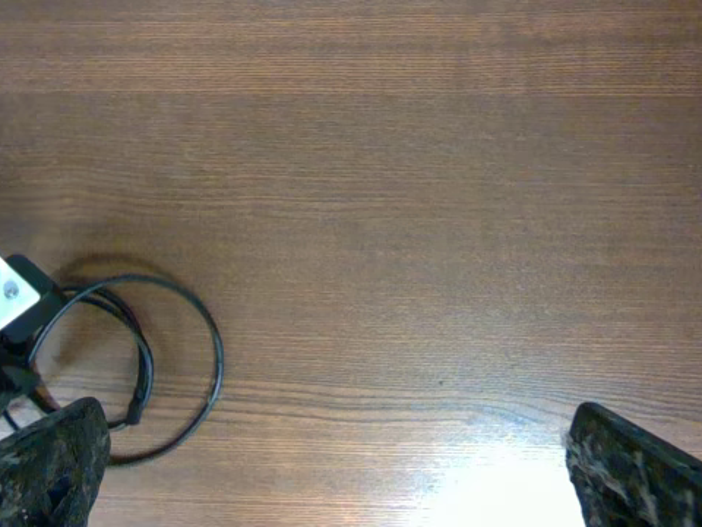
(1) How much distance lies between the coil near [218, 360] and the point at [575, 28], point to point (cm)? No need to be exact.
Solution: The distance is about 41 centimetres.
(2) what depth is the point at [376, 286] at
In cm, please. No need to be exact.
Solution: Depth: 40 centimetres.
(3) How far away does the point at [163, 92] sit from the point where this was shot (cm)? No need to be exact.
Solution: The point at [163, 92] sits about 39 centimetres away.
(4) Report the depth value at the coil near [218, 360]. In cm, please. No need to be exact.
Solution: The coil near [218, 360] sits about 39 centimetres away.
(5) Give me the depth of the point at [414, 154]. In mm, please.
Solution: Maybe 402 millimetres.
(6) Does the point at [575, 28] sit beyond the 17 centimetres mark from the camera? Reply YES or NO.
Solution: YES
